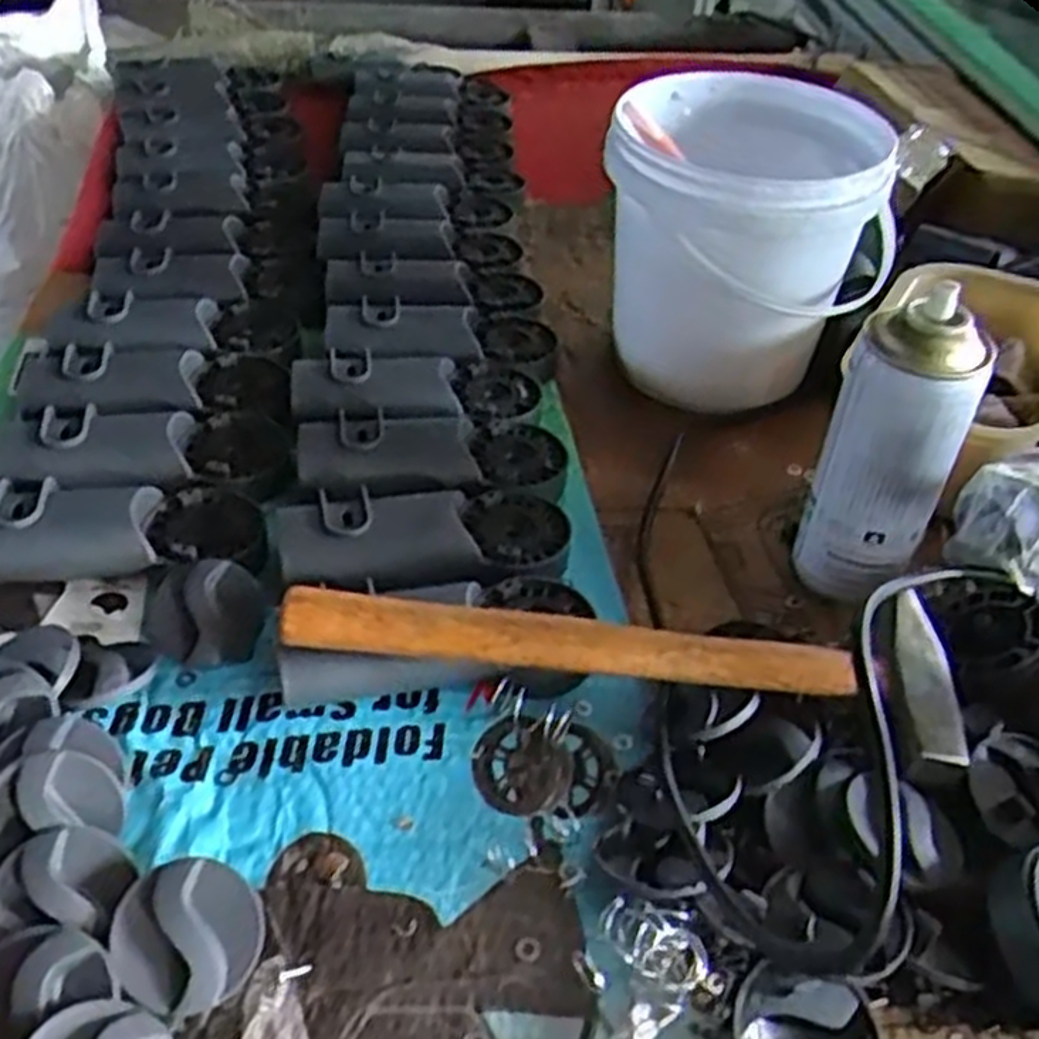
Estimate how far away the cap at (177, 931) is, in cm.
40.8
